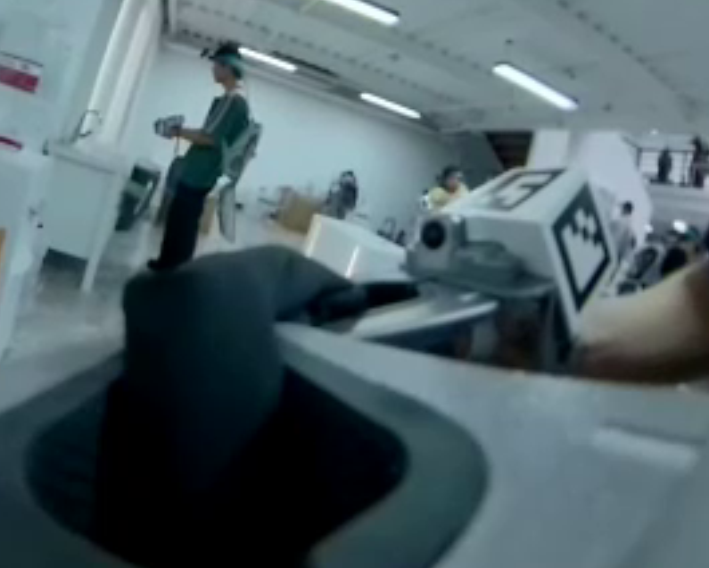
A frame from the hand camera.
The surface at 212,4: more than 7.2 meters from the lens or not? no
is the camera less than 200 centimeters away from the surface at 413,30 no
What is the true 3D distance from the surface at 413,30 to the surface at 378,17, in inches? approximately 41 inches
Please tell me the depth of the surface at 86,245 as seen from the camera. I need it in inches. approximately 84 inches
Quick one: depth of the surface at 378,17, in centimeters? approximately 335 centimeters
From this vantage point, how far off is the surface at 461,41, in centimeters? approximately 423 centimeters
